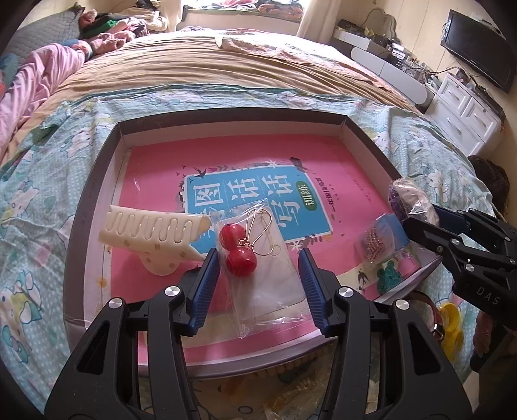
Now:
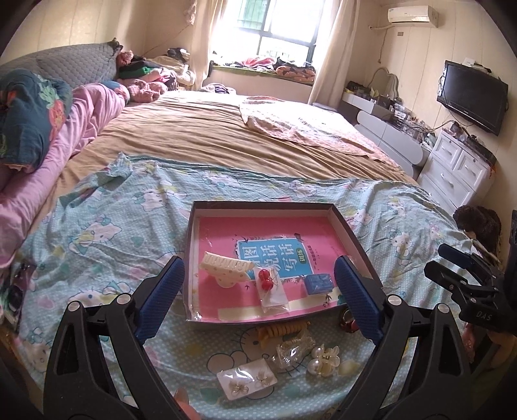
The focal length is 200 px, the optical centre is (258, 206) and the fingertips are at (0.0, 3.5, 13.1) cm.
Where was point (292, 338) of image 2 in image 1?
[298, 380]
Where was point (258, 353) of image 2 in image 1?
[230, 406]
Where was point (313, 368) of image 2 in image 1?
out of view
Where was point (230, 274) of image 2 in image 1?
[160, 251]
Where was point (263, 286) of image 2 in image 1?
[230, 267]
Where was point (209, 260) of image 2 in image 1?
[115, 224]
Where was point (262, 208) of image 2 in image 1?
[231, 120]
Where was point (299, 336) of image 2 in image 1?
[311, 372]
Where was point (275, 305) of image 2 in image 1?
[266, 314]
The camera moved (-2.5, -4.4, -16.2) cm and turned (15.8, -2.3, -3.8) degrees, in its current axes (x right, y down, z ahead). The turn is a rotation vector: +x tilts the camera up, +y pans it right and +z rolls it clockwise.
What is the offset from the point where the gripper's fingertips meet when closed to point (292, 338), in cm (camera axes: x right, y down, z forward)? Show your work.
In image 1: (298, 380)
Lens distortion: too large to triangulate
Estimated depth: about 21.2 cm
Right of the camera: about 4.4 cm
Down from the camera: about 17.0 cm
From the fingertips = (right, down, depth) - fingertips = (4.4, 17.0, 21.2) - (0.0, 3.5, 13.1) = (4.4, 13.5, 8.1) cm
Between the fingers? no
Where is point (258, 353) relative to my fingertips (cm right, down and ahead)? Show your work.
In image 1: (230, 406)
Lens distortion: too large to triangulate
Estimated depth: about 20.3 cm
Right of the camera: about 0.0 cm
Down from the camera: about 18.7 cm
From the fingertips = (right, down, depth) - fingertips = (0.0, 18.7, 20.3) - (0.0, 3.5, 13.1) = (0.0, 15.2, 7.2) cm
Between the fingers? no
